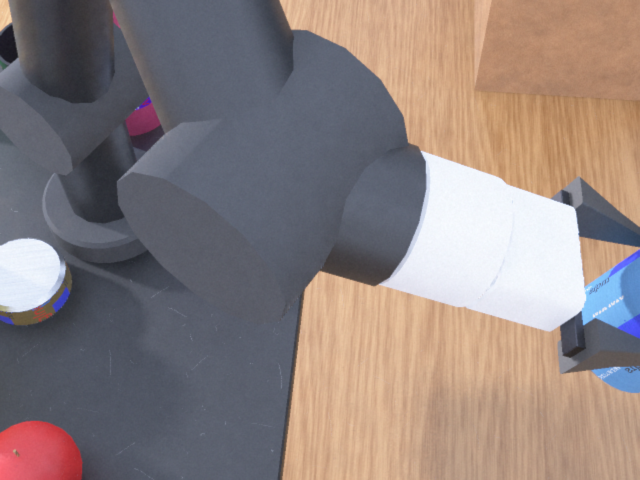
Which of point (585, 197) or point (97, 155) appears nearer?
point (585, 197)

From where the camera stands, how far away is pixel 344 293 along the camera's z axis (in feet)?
5.432

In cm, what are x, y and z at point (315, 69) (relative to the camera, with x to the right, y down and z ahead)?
(-0.2, -8.0, 42.5)

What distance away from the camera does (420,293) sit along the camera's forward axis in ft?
1.548

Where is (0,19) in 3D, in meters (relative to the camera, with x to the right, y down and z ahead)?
(-0.729, -0.503, 2.061)

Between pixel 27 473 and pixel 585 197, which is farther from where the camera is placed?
pixel 27 473

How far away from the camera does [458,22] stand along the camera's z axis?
204.0cm

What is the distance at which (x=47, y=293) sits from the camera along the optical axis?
86.4cm

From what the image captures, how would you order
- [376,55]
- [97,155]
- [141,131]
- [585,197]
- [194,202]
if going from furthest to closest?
[376,55] → [141,131] → [97,155] → [585,197] → [194,202]

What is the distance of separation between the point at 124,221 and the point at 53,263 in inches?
3.17

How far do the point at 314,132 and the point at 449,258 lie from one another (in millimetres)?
96

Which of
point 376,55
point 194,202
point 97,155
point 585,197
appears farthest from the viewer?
point 376,55

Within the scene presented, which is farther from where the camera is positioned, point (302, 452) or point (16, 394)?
point (302, 452)

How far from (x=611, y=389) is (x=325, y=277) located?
53.9 centimetres

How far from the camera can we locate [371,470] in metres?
1.473

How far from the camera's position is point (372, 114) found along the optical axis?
0.431 meters

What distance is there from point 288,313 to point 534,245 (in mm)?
438

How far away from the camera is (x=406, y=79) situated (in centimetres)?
194.6

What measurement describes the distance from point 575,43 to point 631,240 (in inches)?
52.57

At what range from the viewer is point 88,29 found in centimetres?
67.7

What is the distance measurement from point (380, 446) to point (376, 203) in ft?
3.692

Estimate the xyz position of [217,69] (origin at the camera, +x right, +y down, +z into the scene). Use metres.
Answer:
(-0.046, -0.077, 0.409)

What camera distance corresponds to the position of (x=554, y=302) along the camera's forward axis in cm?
47.4
